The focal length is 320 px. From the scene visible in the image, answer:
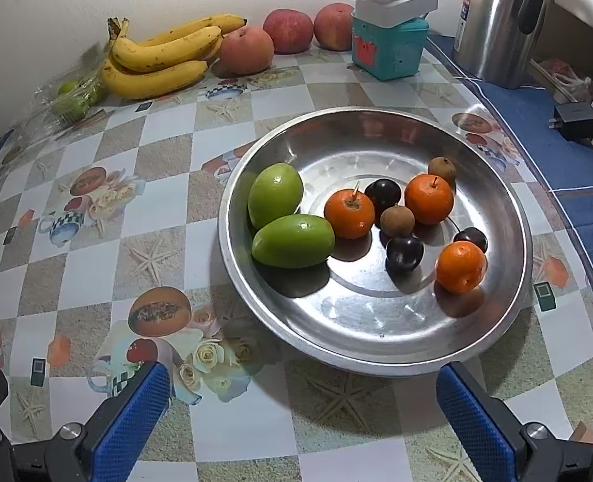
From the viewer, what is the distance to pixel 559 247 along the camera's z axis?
219mm

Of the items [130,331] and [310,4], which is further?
[310,4]

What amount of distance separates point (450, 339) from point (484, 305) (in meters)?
0.042

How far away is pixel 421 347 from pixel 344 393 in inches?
2.23

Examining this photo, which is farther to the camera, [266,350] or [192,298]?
[192,298]

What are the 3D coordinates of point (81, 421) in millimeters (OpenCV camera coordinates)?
(-161, 128, 166)

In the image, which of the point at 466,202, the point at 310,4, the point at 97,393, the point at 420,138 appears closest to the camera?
the point at 97,393

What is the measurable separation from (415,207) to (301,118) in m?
0.125

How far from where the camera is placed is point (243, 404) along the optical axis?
176 millimetres

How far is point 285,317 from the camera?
0.605 feet

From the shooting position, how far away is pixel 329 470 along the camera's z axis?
0.151 metres

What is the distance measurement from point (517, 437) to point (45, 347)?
0.314 metres

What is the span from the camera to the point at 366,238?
235mm

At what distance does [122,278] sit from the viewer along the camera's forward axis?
23.0cm

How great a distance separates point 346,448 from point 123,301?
0.194 meters

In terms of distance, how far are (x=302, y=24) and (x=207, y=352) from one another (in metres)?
0.427

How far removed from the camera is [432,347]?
17.9 centimetres

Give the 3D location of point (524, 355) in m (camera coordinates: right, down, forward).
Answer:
(0.167, 0.078, 0.176)

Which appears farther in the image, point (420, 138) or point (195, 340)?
point (420, 138)

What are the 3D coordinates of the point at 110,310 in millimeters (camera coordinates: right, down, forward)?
(-148, 52, 216)

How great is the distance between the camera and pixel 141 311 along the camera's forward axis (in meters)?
0.214

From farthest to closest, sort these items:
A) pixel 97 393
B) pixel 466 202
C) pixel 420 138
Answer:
1. pixel 420 138
2. pixel 466 202
3. pixel 97 393

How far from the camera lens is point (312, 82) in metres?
0.353
